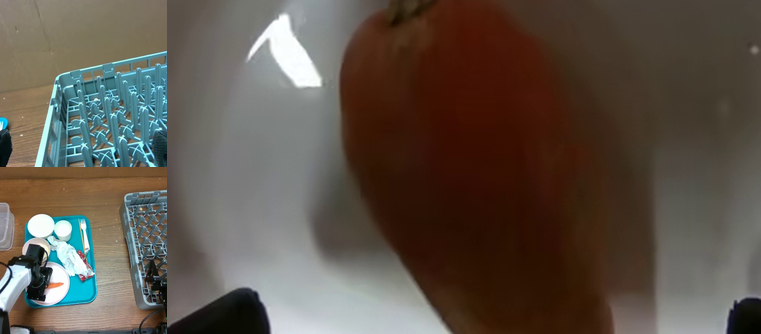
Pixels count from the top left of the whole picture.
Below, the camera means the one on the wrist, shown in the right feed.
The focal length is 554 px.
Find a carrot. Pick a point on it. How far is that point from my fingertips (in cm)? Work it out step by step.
Where the fingertips would meet: pixel (492, 320), depth ~ 9.5 cm
Carrot: pixel (481, 209), depth ~ 8.9 cm
Ahead = object depth - fingertip depth = 8.9 - 9.5 = -0.6 cm
Right of the fingertips ~ -0.2 cm
Down from the fingertips ~ -2.0 cm
Distance = sqrt(ahead**2 + right**2 + down**2) = sqrt((-0.6)**2 + (-0.2)**2 + (-2.0)**2) = 2.1 cm
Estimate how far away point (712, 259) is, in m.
0.107
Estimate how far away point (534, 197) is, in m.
0.089
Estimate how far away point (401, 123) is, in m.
0.083
